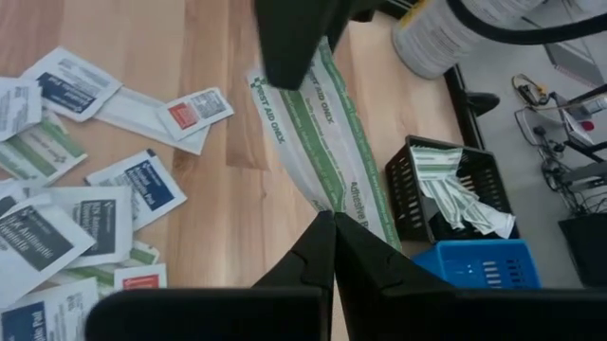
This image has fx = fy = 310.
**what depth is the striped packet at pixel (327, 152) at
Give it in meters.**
0.111

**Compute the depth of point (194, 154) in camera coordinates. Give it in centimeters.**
25.8

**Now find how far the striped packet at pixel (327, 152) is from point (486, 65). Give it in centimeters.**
324.4

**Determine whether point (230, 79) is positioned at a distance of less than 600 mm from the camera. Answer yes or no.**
yes

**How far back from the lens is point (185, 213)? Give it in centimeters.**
23.7

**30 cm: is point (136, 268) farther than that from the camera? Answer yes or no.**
no

